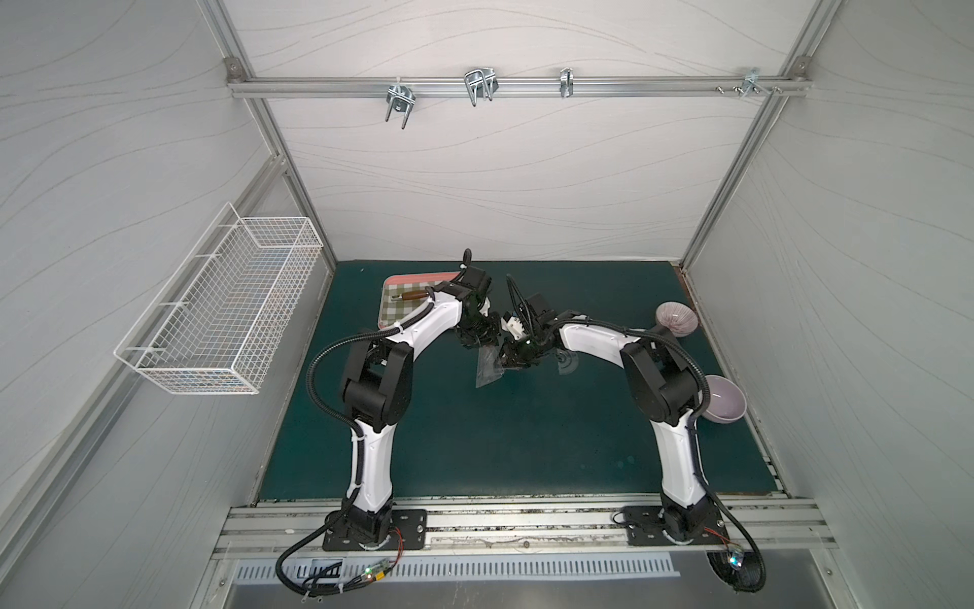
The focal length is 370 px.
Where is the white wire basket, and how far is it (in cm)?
(216, 323), 69.3 cm
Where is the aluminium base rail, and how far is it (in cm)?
(271, 530), 75.9 cm
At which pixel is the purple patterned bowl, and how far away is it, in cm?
(680, 320), 106.5 cm
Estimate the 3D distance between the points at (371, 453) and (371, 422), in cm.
5.5
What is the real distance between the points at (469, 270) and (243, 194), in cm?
52.9
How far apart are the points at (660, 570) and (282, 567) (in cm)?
69.4
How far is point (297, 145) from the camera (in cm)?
94.1
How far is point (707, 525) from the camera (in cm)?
74.3
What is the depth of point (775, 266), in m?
0.878
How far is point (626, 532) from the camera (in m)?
0.756
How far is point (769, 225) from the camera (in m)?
0.904
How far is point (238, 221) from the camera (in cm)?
76.5
